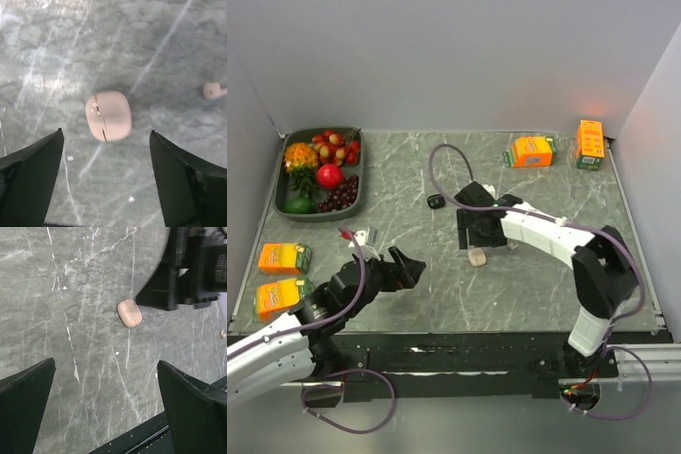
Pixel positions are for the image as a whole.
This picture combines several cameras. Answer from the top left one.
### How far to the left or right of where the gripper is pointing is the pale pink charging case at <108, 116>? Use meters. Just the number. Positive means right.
+0.001

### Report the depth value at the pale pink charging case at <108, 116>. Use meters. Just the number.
0.184

